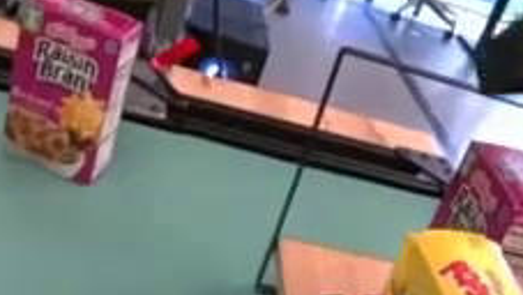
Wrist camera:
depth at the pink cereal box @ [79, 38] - 50.5 centimeters
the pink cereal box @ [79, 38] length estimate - 12.4 centimeters
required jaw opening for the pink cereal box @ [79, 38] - 7.8 centimeters
